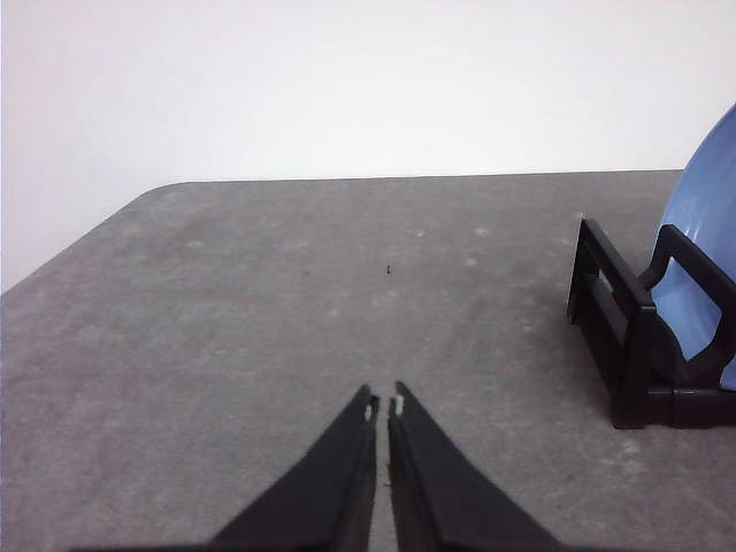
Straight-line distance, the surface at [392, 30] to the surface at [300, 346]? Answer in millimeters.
446 millimeters
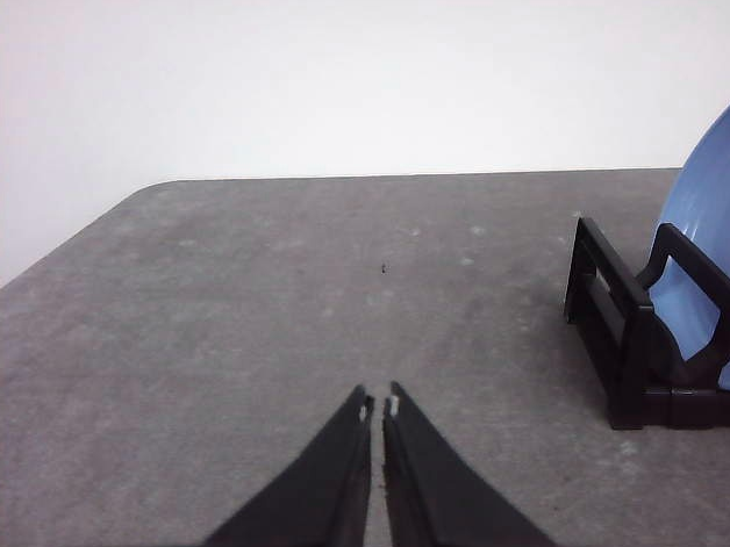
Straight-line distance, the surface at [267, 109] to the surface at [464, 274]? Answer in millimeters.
385 millimeters
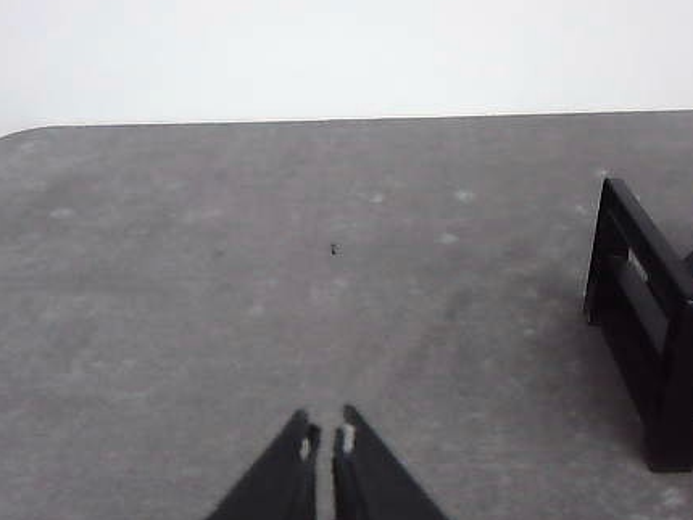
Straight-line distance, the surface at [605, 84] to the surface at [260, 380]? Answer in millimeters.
501 millimeters
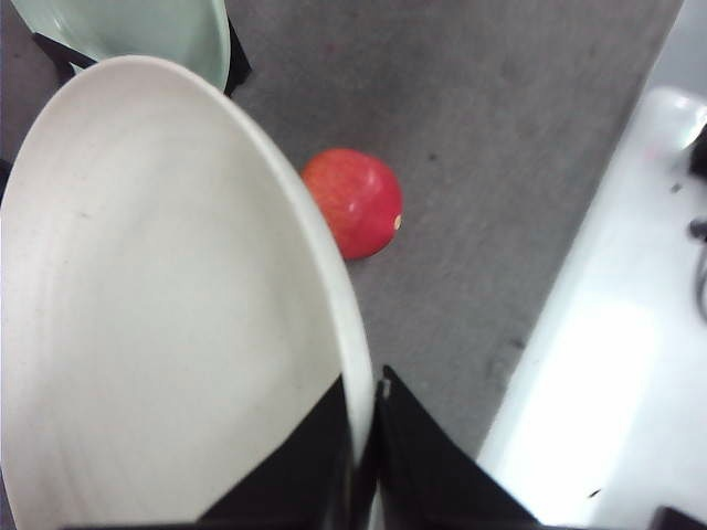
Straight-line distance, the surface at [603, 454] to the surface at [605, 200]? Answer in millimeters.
190 millimeters
